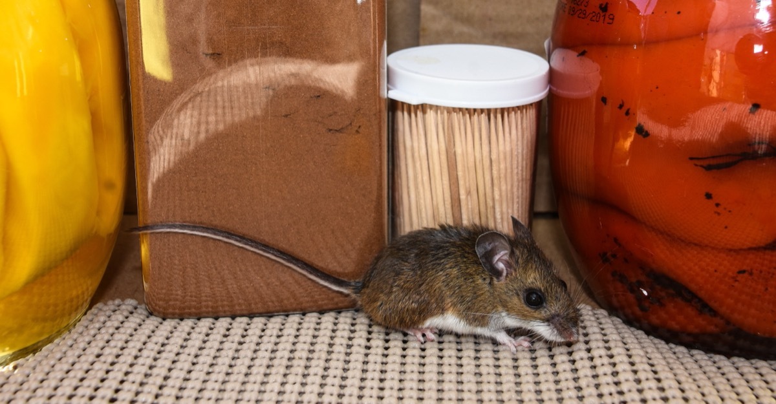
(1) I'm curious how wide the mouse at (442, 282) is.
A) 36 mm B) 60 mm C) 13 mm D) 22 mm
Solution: A
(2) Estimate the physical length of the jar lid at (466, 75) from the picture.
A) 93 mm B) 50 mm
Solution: B
